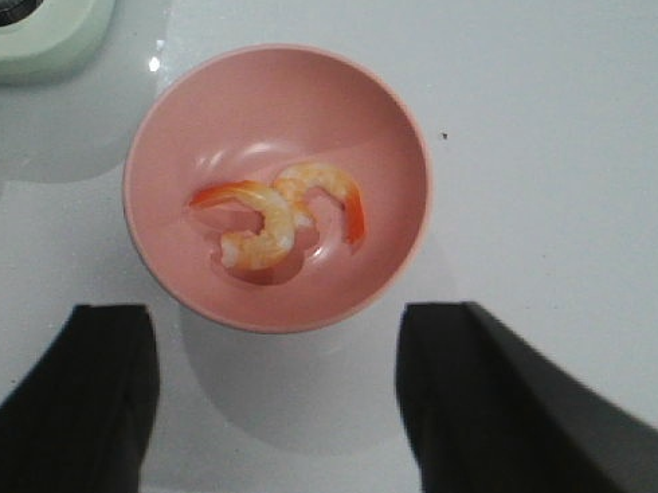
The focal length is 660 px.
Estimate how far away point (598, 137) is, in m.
0.355
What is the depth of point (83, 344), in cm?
9.4
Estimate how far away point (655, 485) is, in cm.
6.4
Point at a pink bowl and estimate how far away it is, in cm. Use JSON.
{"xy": [263, 109], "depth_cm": 34.1}
